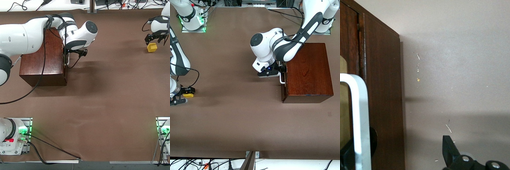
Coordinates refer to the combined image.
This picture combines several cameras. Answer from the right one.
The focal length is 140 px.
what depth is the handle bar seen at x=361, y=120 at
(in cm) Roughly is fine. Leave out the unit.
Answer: 12
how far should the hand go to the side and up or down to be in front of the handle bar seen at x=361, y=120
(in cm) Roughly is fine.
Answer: left by 3, up by 4
